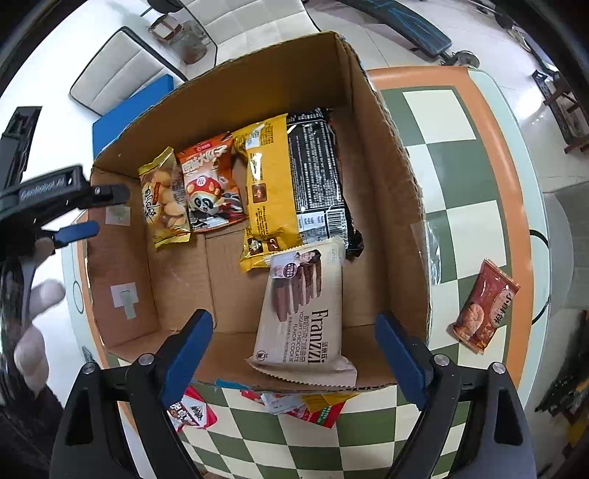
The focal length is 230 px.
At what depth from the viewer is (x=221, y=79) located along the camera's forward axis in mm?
160

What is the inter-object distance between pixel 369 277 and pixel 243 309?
0.15 m

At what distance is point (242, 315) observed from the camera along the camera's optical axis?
26.8 cm

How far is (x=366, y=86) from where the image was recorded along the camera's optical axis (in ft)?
0.39

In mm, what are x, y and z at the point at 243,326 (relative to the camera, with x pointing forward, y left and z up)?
(268, 62, -95)

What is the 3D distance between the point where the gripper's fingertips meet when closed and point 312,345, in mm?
39

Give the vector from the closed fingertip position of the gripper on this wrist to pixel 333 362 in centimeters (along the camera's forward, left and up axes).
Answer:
(0.9, -2.6, -3.9)

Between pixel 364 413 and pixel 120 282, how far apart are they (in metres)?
0.39

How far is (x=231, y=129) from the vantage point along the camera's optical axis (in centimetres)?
24.2

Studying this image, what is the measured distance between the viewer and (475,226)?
19.8 centimetres

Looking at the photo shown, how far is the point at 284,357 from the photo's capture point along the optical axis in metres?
0.15

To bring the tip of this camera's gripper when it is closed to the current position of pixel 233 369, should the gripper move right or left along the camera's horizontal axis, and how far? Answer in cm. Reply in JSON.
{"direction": "left", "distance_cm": 5.1}

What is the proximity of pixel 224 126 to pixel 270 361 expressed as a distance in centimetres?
25.3

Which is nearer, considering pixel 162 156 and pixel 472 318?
pixel 472 318

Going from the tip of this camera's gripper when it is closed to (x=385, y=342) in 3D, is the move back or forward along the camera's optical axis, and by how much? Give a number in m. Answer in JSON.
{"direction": "back", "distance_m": 0.038}

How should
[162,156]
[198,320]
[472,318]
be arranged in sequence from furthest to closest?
1. [162,156]
2. [472,318]
3. [198,320]

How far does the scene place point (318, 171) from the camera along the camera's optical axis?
198 millimetres

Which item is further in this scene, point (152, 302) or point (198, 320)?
point (152, 302)

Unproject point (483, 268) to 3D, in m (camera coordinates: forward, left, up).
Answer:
(0.193, -0.222, -0.021)

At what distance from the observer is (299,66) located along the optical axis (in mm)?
158

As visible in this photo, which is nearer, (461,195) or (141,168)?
(461,195)

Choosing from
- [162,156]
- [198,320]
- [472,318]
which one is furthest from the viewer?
[162,156]

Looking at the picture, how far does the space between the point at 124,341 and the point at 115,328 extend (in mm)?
23

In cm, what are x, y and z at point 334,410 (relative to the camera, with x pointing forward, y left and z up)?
(24.5, -5.5, -21.3)

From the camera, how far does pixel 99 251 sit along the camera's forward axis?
23.1 cm

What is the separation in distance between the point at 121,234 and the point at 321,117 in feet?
1.03
